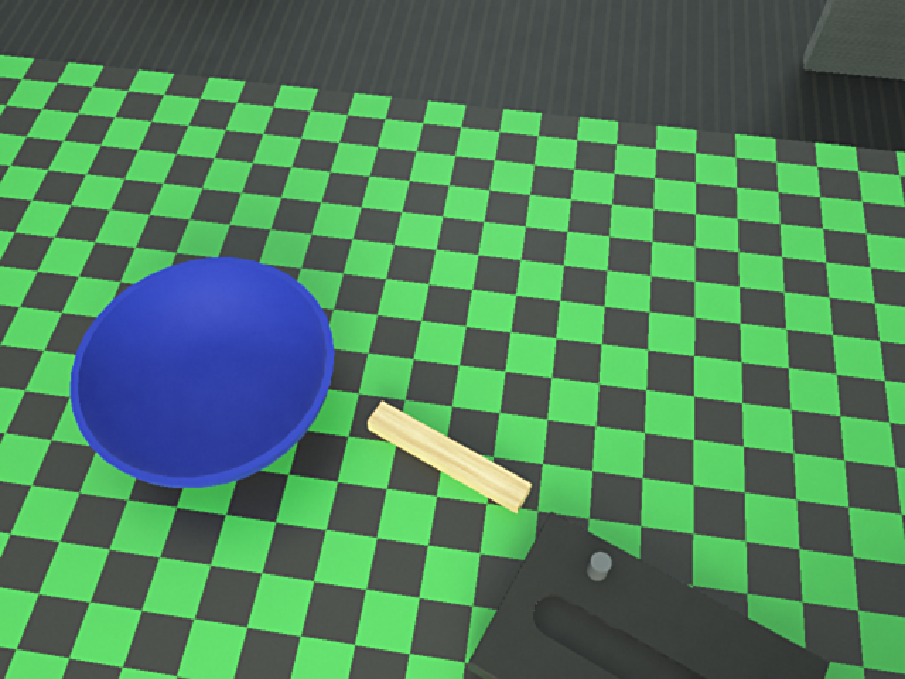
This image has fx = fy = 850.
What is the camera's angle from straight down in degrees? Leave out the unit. 31
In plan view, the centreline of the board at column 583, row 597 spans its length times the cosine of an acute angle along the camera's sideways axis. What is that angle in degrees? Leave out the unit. 30
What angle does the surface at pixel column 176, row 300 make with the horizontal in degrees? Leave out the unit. 60
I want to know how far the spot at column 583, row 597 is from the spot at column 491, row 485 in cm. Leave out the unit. 5.4
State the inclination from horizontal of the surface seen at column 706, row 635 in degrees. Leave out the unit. 0
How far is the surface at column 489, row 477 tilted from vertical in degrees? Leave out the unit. 90
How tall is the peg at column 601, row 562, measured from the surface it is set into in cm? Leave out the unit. 1.1
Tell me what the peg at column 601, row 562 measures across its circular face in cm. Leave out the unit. 0.7
